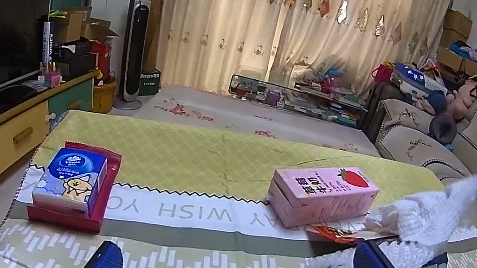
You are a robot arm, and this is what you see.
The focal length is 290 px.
Teleop here, how wide is the pink carton near (302,197) so I can set the jaws? about 5.8 centimetres
which one is more distant the tissue pack near (70,182) or the pink carton near (302,197) the pink carton
